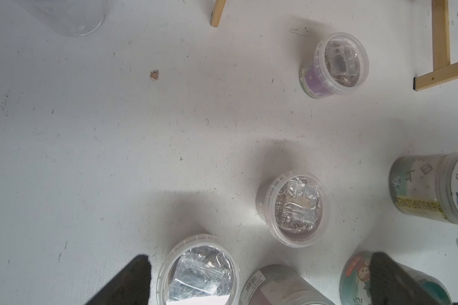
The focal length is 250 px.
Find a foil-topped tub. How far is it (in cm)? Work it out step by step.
Location: (198, 280)
Endpoints: (160, 279), (239, 279)
Apparent size = 239 - 160 = 79 px
True size ~ 6.9 cm
Distance from the camera = focal length * true size / apparent size = 250 * 6.9 / 79 = 21.8 cm
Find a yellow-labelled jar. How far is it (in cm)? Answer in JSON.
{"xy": [441, 190], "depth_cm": 30.1}
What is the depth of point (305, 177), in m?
0.262
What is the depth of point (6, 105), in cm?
23.8
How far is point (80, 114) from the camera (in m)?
0.256
